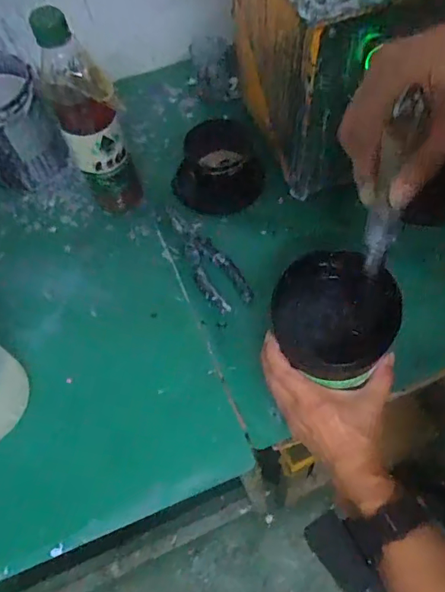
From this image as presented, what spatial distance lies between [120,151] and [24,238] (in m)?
0.179

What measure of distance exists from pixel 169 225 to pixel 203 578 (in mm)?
924

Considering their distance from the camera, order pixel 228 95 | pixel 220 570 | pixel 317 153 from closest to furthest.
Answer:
1. pixel 317 153
2. pixel 228 95
3. pixel 220 570

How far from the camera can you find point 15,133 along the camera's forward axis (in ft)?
2.049

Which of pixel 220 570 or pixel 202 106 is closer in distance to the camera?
pixel 202 106

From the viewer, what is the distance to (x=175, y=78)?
814mm

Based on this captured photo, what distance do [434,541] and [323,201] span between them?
445 millimetres

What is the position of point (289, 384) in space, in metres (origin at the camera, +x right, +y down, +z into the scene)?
(0.063, 0.084, 0.413)

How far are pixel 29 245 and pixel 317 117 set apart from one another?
39.1cm

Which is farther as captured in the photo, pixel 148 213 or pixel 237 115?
pixel 237 115

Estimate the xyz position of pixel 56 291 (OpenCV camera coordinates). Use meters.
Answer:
(-0.204, -0.001, 0.594)

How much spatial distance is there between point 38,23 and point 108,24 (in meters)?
0.340

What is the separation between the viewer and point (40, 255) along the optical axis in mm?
620

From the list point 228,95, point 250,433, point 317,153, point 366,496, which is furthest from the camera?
point 228,95

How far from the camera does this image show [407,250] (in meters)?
0.598

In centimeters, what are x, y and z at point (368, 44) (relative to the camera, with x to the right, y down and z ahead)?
(14.8, -24.7, 48.9)

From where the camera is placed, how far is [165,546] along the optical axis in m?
0.934

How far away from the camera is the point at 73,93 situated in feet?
1.660

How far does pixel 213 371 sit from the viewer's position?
0.511m

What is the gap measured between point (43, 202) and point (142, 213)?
0.453 feet

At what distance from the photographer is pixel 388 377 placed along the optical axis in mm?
422

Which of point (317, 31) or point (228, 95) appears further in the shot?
point (228, 95)

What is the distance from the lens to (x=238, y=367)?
51.0 cm
